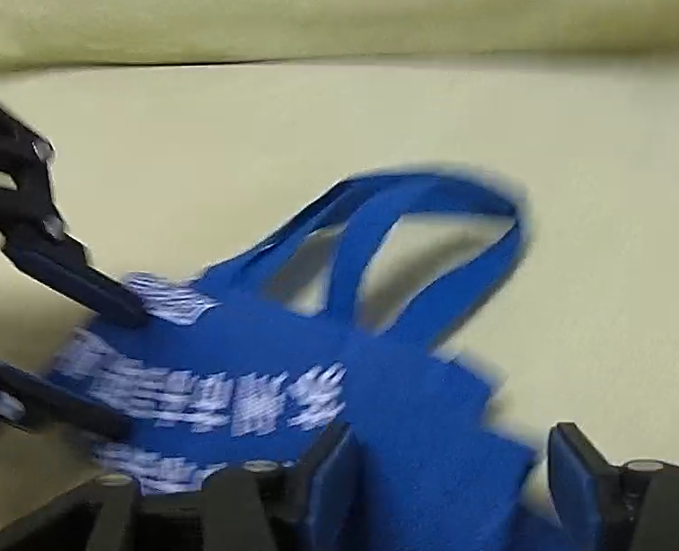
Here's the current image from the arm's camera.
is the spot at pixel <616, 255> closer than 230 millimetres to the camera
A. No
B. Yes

A.

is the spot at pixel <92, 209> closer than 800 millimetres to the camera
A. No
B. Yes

B.

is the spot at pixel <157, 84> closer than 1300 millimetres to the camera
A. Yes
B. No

A.

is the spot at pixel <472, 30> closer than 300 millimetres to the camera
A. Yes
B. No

B.

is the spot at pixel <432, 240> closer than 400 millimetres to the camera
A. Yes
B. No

A.

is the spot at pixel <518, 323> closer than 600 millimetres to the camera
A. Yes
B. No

A.

